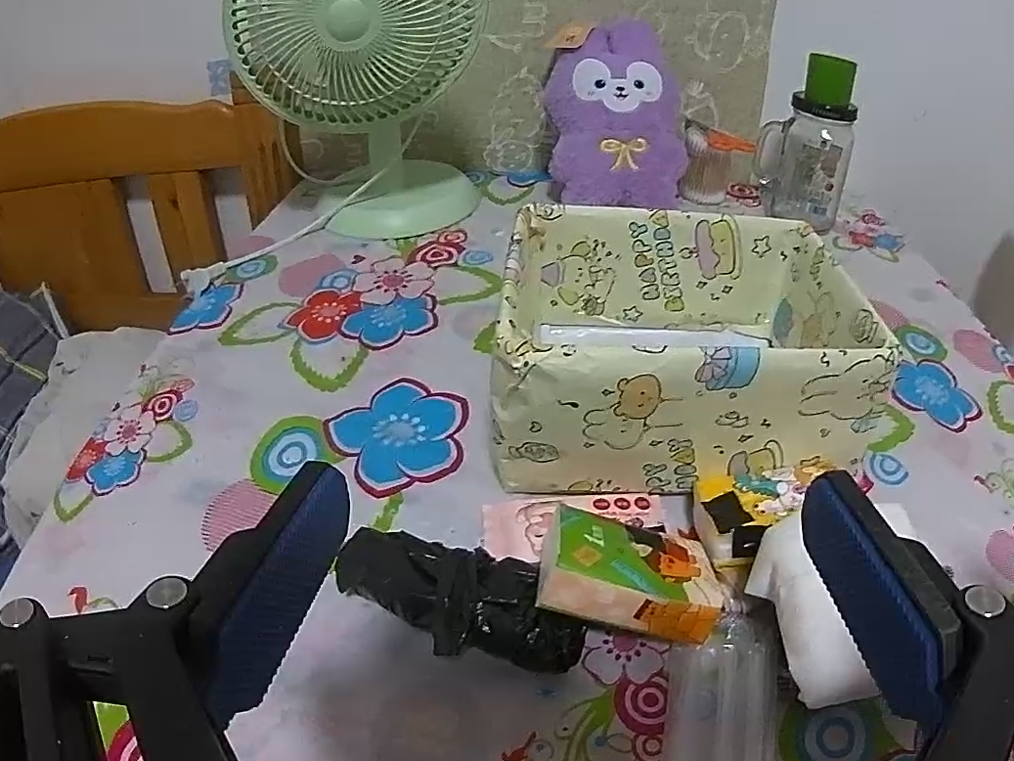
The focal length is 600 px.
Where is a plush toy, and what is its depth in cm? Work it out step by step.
Position in the image: (616, 121)
Edge pixels: (547, 118), (678, 113)
Size in the image = √((678 − 547)² + (118 − 113)²) = 131 px
True size ≈ 13.4 cm
Distance from the camera = focal length × true size ÷ size in the image = 600 × 13.4 ÷ 131 = 61.4 cm
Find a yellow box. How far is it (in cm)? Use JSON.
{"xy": [664, 400], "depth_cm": 26.1}
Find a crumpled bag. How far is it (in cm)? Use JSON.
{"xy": [460, 596], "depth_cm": 22.0}
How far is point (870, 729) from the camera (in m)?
0.187
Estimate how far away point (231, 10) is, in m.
0.385
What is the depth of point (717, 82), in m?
0.659
